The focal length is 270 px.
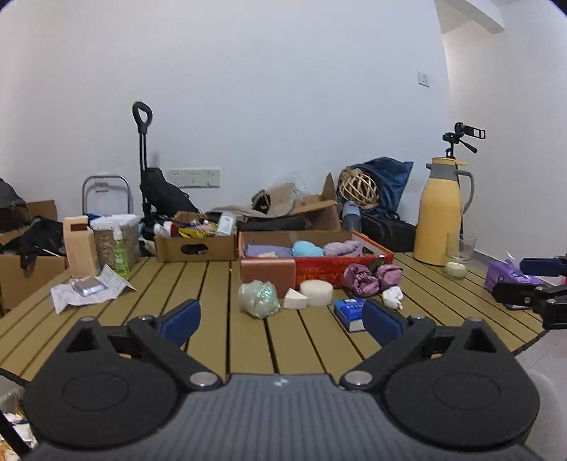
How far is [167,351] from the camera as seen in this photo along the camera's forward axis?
0.071 meters

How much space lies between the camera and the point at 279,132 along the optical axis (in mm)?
1190

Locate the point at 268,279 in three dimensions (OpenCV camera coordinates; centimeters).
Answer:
(-2.6, 7.6, 46.6)

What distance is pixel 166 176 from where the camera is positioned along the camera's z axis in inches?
45.29

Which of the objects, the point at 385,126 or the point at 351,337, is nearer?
the point at 351,337

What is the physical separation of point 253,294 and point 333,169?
1004 millimetres

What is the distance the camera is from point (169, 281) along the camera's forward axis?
0.532 m

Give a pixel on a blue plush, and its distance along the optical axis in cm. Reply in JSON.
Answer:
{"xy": [307, 248], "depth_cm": 65.7}

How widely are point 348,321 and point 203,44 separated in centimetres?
135.1

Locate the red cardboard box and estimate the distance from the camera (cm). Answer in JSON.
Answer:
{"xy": [319, 270], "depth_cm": 51.0}

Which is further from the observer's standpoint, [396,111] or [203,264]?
[396,111]

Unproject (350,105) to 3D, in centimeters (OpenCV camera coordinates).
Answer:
(34.7, -67.4, 120.6)

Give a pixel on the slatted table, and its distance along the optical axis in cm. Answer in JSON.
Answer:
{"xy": [213, 284], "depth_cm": 53.2}

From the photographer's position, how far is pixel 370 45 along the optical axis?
1.136 m

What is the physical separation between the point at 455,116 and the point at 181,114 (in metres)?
1.706

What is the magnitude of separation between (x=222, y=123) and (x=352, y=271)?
96.9 cm

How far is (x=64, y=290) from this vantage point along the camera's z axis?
1.360ft

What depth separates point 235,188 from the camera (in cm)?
121.8

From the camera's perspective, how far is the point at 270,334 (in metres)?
0.367

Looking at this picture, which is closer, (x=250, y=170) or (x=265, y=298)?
(x=265, y=298)
